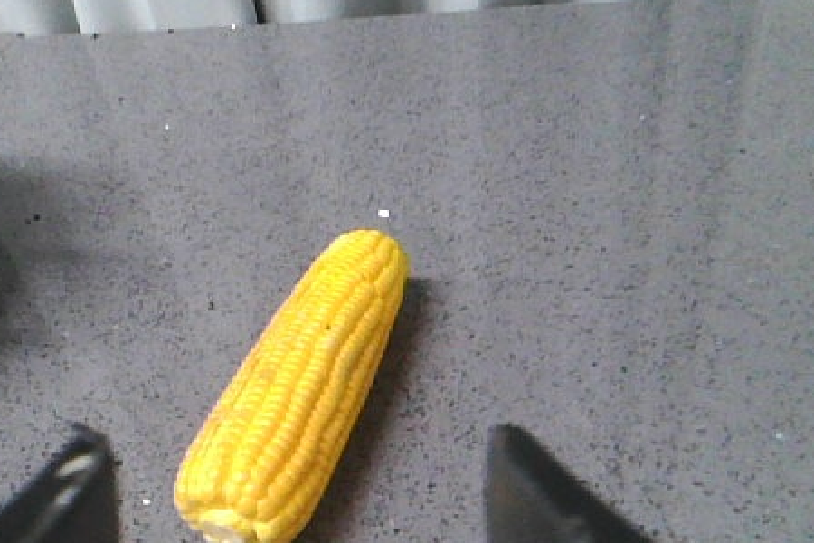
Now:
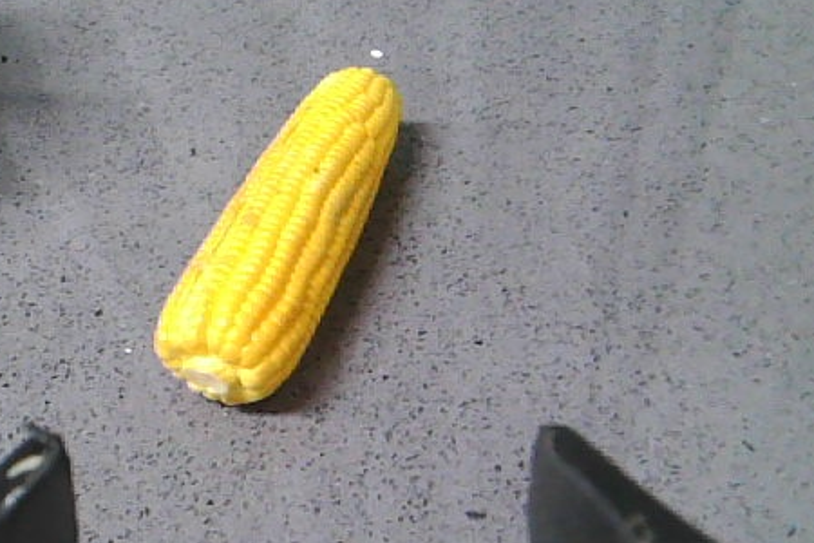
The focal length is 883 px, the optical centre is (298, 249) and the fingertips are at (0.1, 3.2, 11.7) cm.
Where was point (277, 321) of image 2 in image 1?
[292, 474]
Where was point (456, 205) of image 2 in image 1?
[462, 359]
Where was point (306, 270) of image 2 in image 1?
[319, 424]
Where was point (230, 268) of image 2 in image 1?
[247, 422]
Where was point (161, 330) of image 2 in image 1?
[180, 482]
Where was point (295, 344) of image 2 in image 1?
[309, 497]
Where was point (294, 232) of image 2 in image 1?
[307, 386]
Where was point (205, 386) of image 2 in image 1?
[221, 539]
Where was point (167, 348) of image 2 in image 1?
[185, 501]
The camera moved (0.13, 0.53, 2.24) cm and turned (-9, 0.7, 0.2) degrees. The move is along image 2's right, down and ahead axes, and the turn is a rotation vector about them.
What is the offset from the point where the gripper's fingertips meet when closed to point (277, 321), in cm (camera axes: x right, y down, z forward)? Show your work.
In image 1: (292, 474)
Lens distortion: small
With the camera's turn undone = (292, 474) rotated by (9, -0.7, -0.2) degrees = (282, 331)
Shift in y = 331 - 321 = 10 px
Pixels from centre = 331 - 249 = 82 px
Depth = (focal length * move down - pixels from centre * move ahead) / shift = (883 * 0.53 - 82 * 2.24) / 10 = (467.99 - 183.68) / 10 = 284.31 / 10 = 28.4 cm
Right of the camera = (x - centre x) * depth / focal length = (277 - 298) * 28.4 / 883 = -0.7 cm
Down from the camera = (y - centre y) * depth / focal length = (321 - 249) * 28.4 / 883 = 2.3 cm
Offset = (right, down, depth) - fingertips = (-0.7, 2.3, 28.4) - (0.1, 3.2, 11.7) = (-0.8, -0.9, 16.7) cm
If I closed now, would that point be between the fingertips? no
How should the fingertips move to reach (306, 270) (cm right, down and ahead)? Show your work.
In image 1: (319, 424)
Lens distortion: small
With the camera's turn undone = (319, 424) rotated by (9, -0.7, -0.2) degrees = (308, 283)
Shift in y = 283 - 270 = 13 px
Pixels from centre = 283 - 249 = 34 px
Depth = (focal length * move down - pixels from centre * move ahead) / shift = (883 * 0.53 - 34 * 2.24) / 13 = (467.99 - 76.16) / 13 = 391.83 / 13 = 30.1 cm
Right of the camera = (x - centre x) * depth / focal length = (306 - 298) * 30.1 / 883 = 0.3 cm
Down from the camera = (y - centre y) * depth / focal length = (270 - 249) * 30.1 / 883 = 0.7 cm
Offset = (right, down, depth) - fingertips = (0.3, 0.7, 30.1) - (0.1, 3.2, 11.7) = (0.2, -2.5, 18.4) cm
If I closed now, would that point be between the fingertips? no
